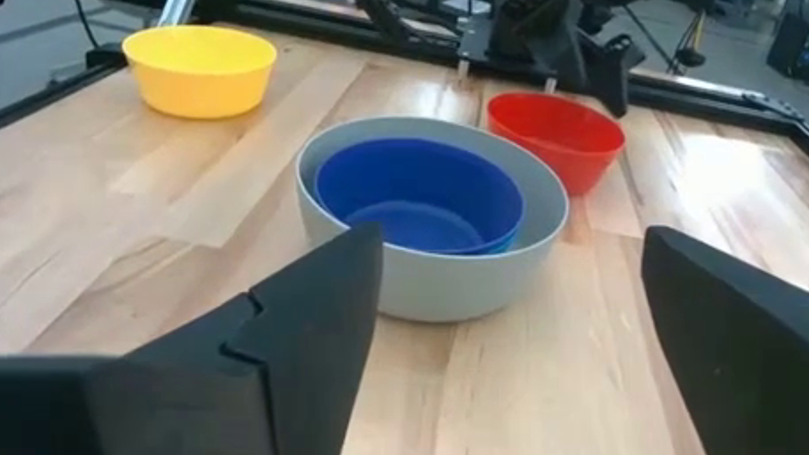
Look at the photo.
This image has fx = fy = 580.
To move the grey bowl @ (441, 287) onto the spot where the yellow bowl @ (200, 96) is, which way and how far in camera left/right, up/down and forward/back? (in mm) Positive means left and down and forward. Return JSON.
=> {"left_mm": 198, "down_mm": -110, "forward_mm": 164}
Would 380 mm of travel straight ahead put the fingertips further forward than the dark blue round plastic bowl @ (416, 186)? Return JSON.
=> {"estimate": true}
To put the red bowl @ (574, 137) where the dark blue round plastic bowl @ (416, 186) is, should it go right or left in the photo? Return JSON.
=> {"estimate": "left"}
